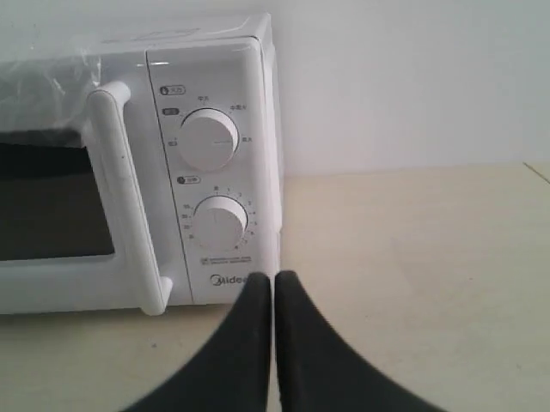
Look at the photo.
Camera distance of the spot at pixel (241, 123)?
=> 0.32m
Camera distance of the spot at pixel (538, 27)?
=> 0.57m
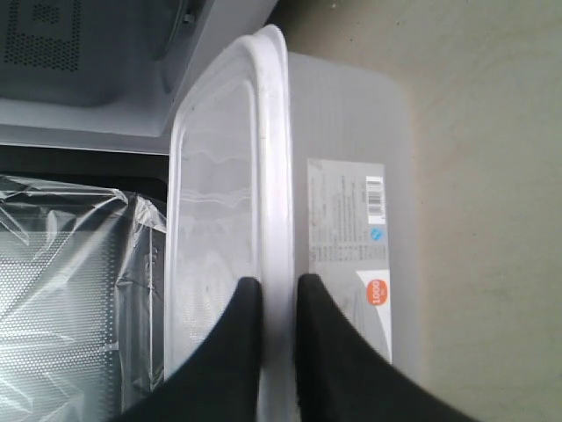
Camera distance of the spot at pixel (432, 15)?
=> 0.15m
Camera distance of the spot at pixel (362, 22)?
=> 0.19m
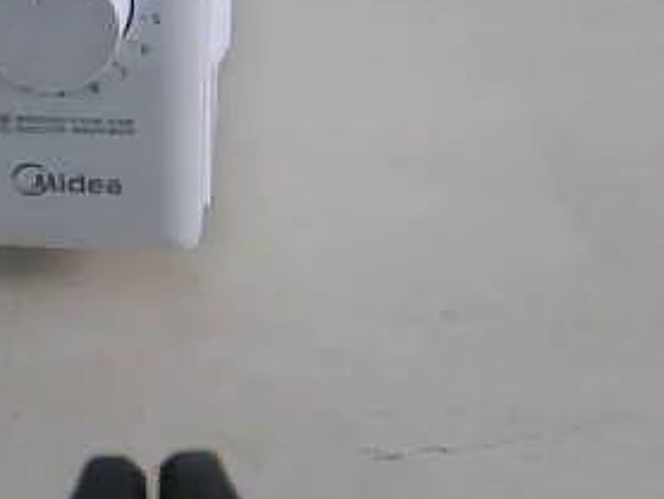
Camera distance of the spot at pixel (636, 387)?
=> 0.38m
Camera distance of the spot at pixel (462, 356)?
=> 0.38m
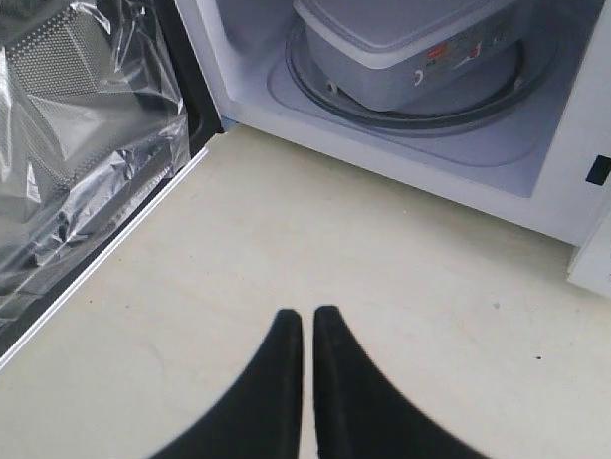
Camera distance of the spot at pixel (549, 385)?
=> 0.33m
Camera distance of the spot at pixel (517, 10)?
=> 0.39m
